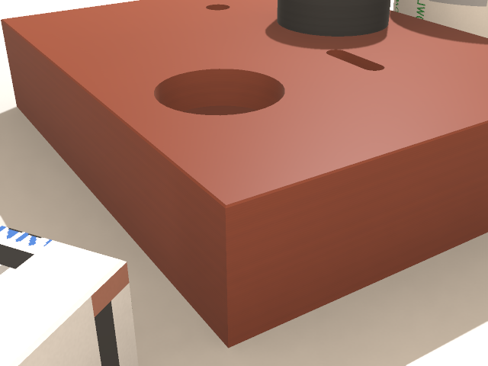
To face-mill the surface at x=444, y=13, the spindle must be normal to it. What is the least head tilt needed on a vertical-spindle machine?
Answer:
87 deg
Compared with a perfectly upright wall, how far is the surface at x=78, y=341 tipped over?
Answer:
0 deg
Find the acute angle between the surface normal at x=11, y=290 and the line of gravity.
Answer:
0 deg
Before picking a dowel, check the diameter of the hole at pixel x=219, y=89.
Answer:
4.4 cm
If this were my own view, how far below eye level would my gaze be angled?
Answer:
29 deg
